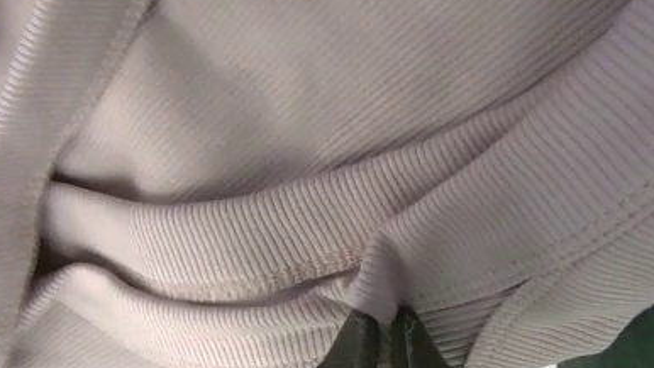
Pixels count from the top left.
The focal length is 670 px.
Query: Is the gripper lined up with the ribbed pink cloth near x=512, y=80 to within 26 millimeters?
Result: no
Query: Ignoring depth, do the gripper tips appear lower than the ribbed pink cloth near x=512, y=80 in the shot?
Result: Yes.
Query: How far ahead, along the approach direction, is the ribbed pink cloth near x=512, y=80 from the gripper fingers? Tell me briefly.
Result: Approx. 21 millimeters.
